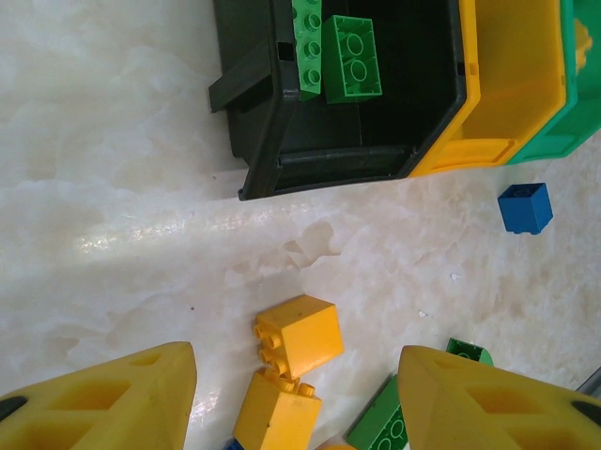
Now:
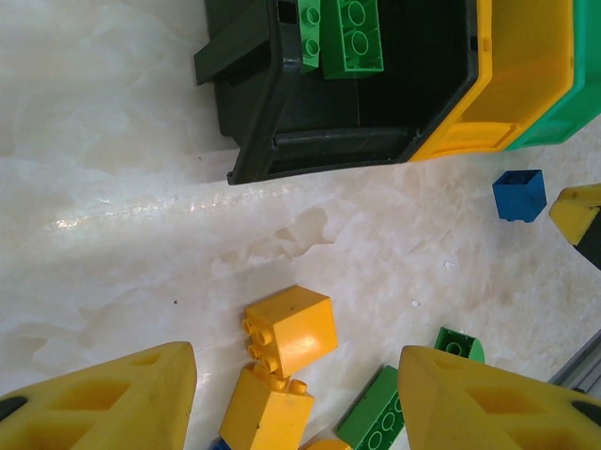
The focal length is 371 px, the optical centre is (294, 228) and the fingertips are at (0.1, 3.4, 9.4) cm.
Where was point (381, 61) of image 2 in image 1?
[379, 86]
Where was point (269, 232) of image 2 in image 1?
[278, 244]
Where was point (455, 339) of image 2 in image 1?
[464, 350]
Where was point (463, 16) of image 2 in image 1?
[450, 45]
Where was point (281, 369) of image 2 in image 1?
[289, 372]
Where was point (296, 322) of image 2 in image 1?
[303, 327]
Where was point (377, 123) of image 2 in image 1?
[377, 142]
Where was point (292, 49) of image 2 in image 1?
[290, 81]
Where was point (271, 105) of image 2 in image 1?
[274, 129]
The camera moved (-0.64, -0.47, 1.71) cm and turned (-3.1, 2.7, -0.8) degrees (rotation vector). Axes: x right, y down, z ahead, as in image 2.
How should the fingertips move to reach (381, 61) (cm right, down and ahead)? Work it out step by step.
Match in image 1: (379, 86)
Lens distortion: small
With the camera's turn undone = (379, 86) rotated by (3.1, -2.7, 0.8) degrees = (365, 65)
Shift in x = 365 - 381 = -16 px
Pixels from centre = 365 - 294 = 71 px
Depth = (focal length * move right - pixels from centre * move ahead) / shift = (371 * (-0.64) - 71 * 1.71) / (-16) = (-237.44 - 121.41) / (-16) = -358.85 / (-16) = 22.4 cm
Right of the camera = (x - centre x) * depth / focal length = (381 - 294) * 22.4 / 371 = 5.3 cm
Down from the camera = (y - centre y) * depth / focal length = (61 - 228) * 22.4 / 371 = -10.1 cm
From the fingertips = (right, down, depth) - fingertips = (5.3, -10.1, 22.4) - (0.1, 3.4, 9.4) = (5.2, -13.5, 13.0) cm
Between the fingers? no
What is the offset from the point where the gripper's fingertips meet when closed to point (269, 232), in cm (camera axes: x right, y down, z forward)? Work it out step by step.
Match in image 1: (278, 244)
Lens distortion: small
With the camera's turn undone = (278, 244) rotated by (3.1, -2.7, 0.8) degrees = (260, 224)
Shift in x = 260 - 269 = -9 px, too small to triangulate
Depth ~ 21.6 cm
Right of the camera = (x - centre x) * depth / focal length = (269 - 294) * 21.6 / 371 = -1.5 cm
Down from the camera = (y - centre y) * depth / focal length = (232 - 228) * 21.6 / 371 = 0.2 cm
From the fingertips = (right, down, depth) - fingertips = (-1.5, 0.2, 21.6) - (0.1, 3.4, 9.4) = (-1.6, -3.2, 12.2) cm
Between the fingers? no
